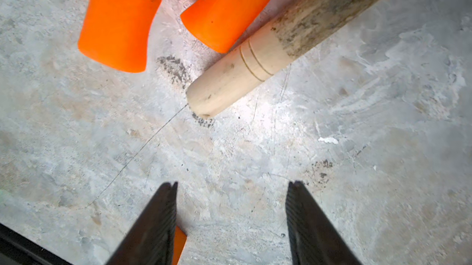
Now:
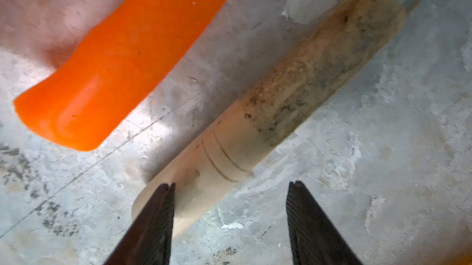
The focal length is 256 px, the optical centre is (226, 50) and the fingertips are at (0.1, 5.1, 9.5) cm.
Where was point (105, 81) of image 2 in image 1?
out of view
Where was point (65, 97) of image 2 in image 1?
[207, 9]
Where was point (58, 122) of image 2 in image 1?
[204, 26]
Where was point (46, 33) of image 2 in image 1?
out of view
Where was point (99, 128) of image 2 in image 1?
[228, 35]
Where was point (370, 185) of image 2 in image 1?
out of view
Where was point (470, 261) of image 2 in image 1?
out of view
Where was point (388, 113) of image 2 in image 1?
out of view
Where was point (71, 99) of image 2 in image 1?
[210, 10]
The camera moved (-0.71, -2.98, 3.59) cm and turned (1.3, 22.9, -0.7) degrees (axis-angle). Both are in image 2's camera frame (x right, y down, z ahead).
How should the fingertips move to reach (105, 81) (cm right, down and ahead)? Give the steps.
In image 1: out of view, so can't triangulate
Estimated depth ≈ 8.1 cm
Right of the camera = (x - centre x) * depth / focal length = (105 - 226) * 8.1 / 256 = -3.8 cm
Down from the camera = (y - centre y) * depth / focal length = (81 - 50) * 8.1 / 256 = 1.0 cm
Offset = (right, down, depth) - fingertips = (-3.8, 1.0, 8.1) - (0.1, 5.1, 9.5) = (-3.9, -4.1, -1.4) cm
Is that point where the fingertips would close? no
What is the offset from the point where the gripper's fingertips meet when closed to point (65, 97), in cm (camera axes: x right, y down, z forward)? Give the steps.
In image 1: (207, 9)
Lens distortion: small, but non-square pixels can throw off triangulation
Estimated depth ≈ 8.0 cm
Right of the camera = (x - centre x) * depth / focal length = (65 - 226) * 8.0 / 256 = -5.0 cm
Down from the camera = (y - centre y) * depth / focal length = (97 - 50) * 8.0 / 256 = 1.5 cm
Offset = (right, down, depth) - fingertips = (-5.0, 1.5, 8.0) - (0.1, 5.1, 9.5) = (-5.1, -3.6, -1.5) cm
Is that point where the fingertips would close? no
